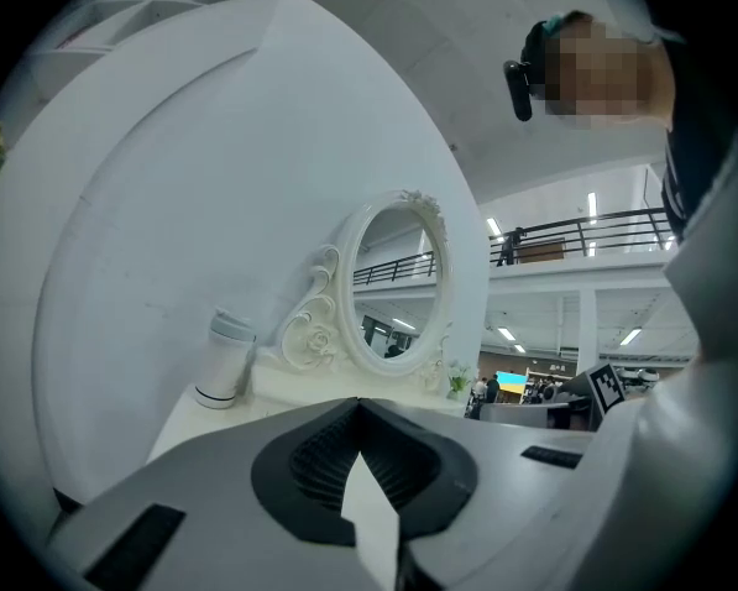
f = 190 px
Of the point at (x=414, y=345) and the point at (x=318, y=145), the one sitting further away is the point at (x=414, y=345).
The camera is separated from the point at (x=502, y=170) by 3310 mm.
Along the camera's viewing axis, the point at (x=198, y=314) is 321 mm out.
